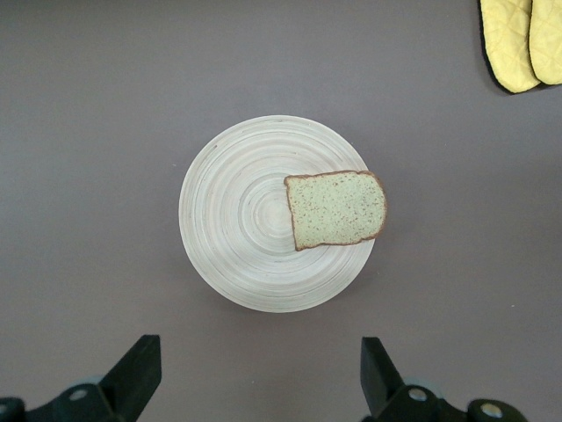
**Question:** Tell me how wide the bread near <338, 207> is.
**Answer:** Looks like 14.0 centimetres.

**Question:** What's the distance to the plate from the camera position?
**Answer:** 53.8 centimetres, roughly.

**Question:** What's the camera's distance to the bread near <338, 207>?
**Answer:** It's roughly 50.2 centimetres from the lens.

